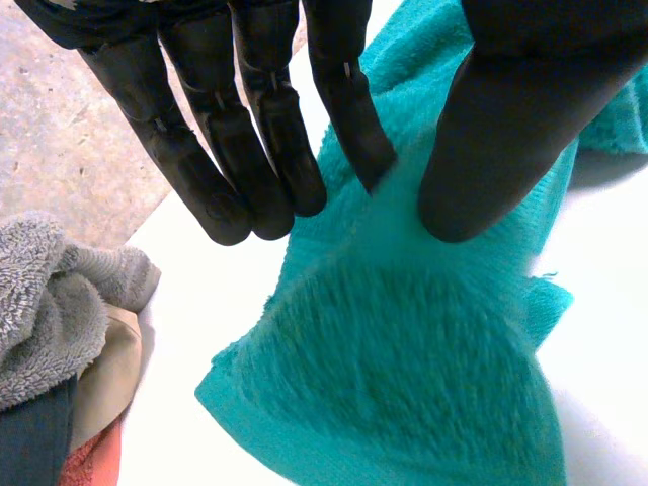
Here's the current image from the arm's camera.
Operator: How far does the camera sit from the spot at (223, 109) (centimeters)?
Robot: The depth is 12.1 cm.
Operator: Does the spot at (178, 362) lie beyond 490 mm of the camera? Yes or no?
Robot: no
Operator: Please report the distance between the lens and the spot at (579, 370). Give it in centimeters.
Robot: Close to 13.9 cm.
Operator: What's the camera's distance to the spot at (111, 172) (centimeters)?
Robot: 54.4 cm.
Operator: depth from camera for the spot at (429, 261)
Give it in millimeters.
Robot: Roughly 106 mm from the viewpoint.
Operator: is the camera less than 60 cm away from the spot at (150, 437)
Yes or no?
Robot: yes
